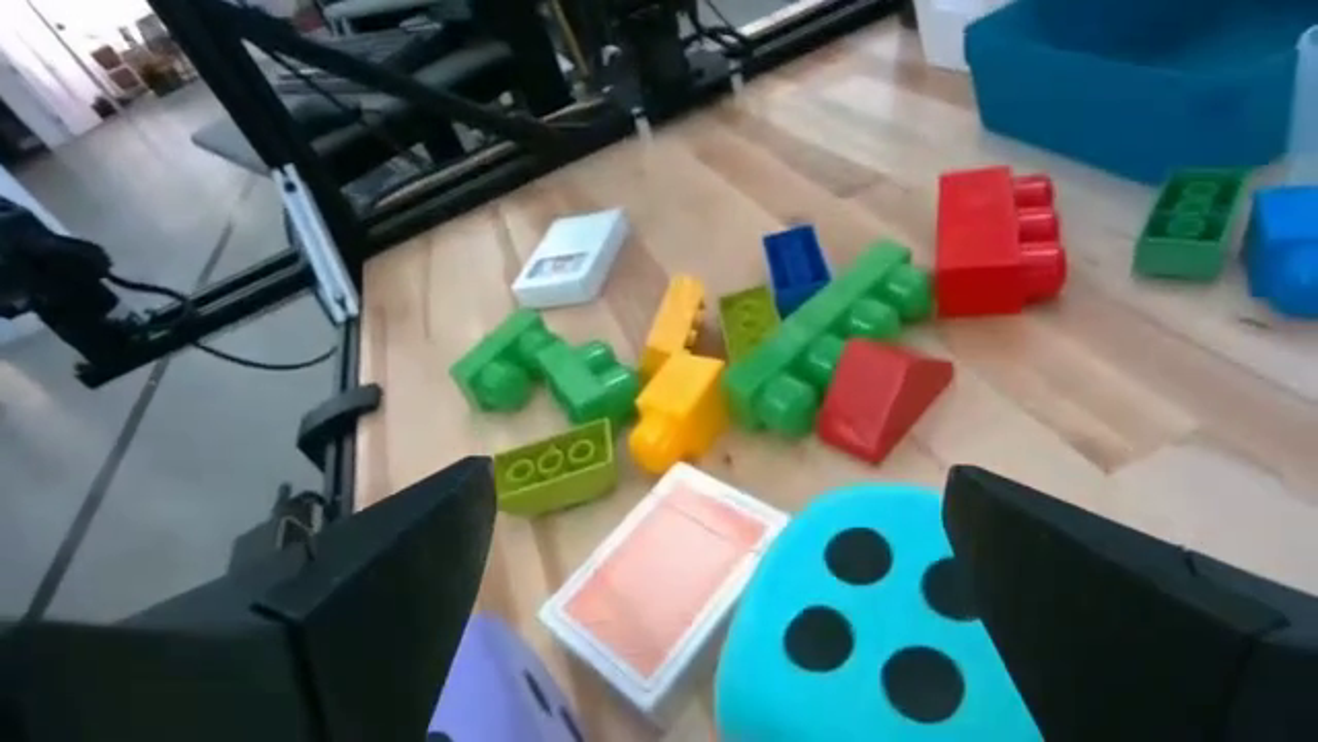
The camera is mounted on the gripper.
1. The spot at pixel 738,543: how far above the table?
2.0 cm
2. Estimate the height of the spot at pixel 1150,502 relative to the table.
0.0 cm
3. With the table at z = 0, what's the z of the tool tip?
15.7 cm
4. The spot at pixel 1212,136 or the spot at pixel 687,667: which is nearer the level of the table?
The spot at pixel 687,667
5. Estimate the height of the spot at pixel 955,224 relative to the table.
3.3 cm
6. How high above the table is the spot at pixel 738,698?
7.5 cm
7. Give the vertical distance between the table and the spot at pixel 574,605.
1.9 cm
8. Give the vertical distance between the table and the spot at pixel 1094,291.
0.0 cm
